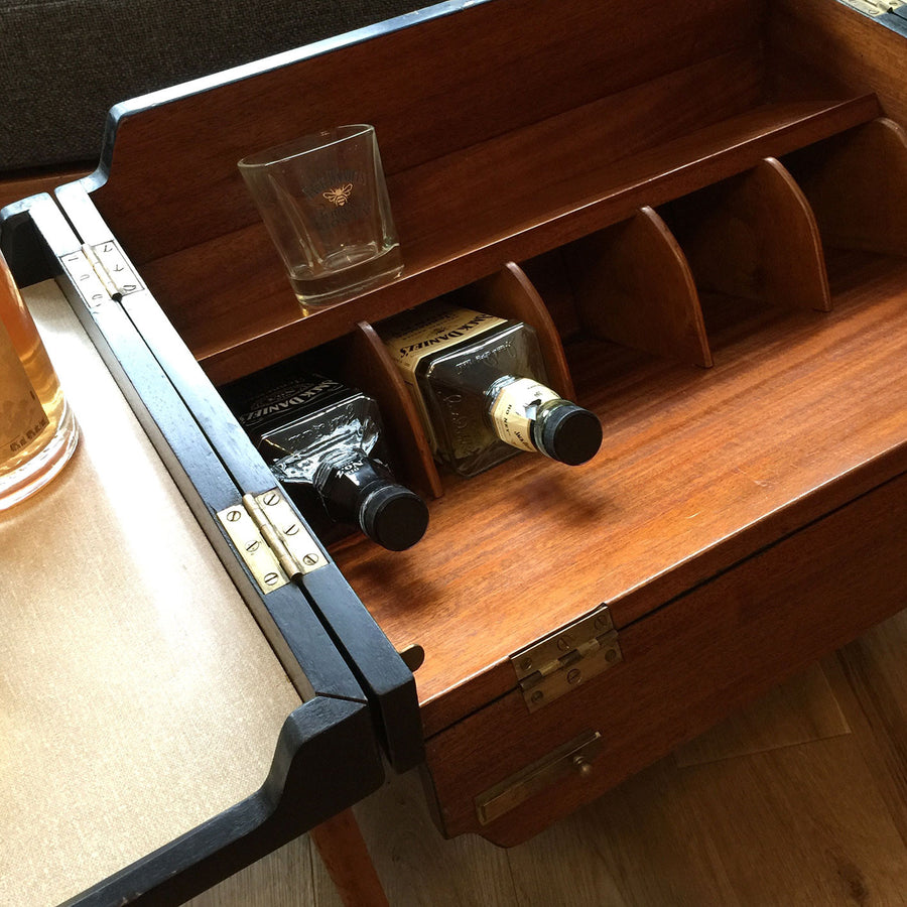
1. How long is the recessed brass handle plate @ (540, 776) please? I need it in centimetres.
7.5
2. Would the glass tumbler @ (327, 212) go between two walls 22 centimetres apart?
yep
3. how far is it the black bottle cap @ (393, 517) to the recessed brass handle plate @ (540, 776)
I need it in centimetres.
15.7
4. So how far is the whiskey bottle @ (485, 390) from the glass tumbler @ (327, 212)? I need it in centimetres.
13.7
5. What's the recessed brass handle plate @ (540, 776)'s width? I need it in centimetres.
1.4
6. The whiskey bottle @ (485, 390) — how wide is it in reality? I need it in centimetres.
9.5
